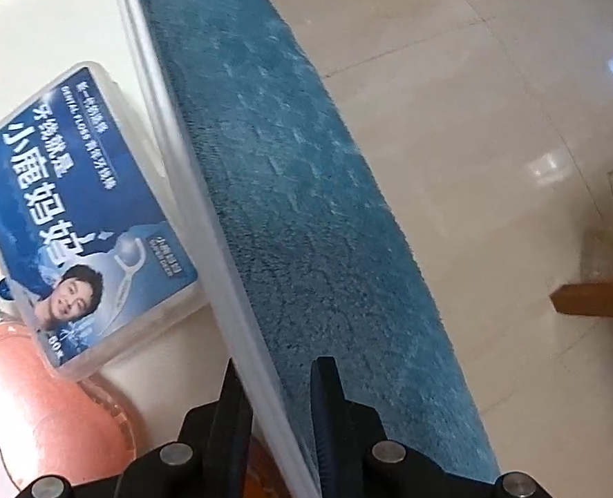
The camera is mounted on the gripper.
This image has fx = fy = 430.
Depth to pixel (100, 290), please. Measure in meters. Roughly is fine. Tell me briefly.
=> From the lens, pixel (100, 290) is about 0.11 m away.
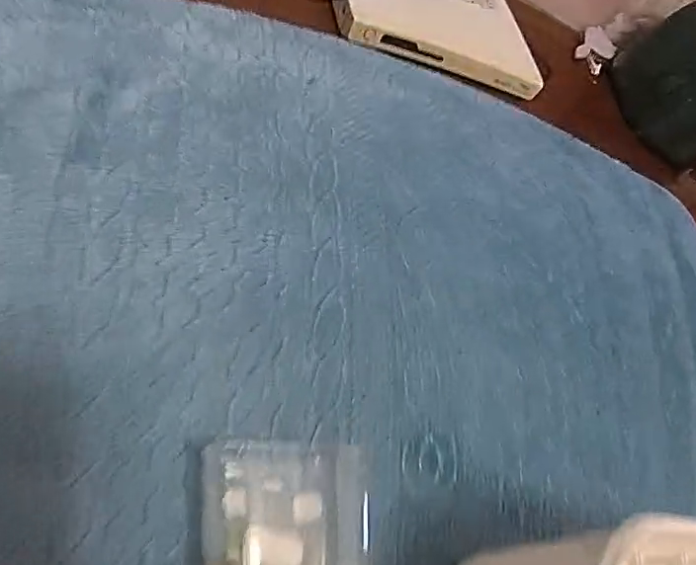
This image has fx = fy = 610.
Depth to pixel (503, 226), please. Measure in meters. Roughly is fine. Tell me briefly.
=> From the lens, pixel (503, 226) is about 0.28 m away.
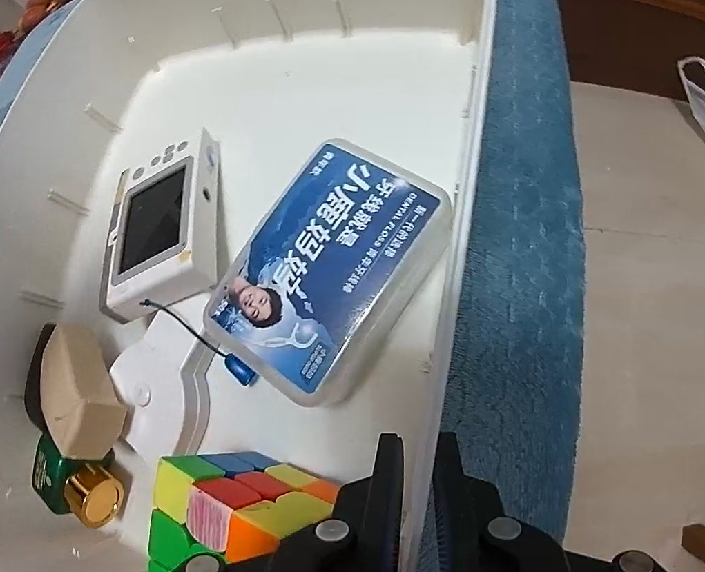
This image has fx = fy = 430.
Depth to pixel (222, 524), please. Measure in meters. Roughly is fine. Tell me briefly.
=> From the lens, pixel (222, 524) is about 0.11 m away.
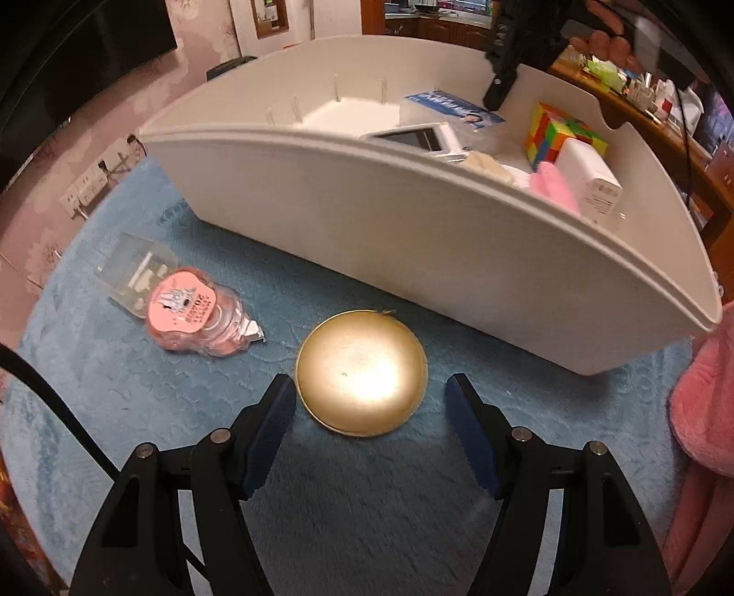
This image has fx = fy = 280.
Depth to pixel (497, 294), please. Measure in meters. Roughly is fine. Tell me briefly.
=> From the lens, pixel (497, 294) is about 0.10 m away.
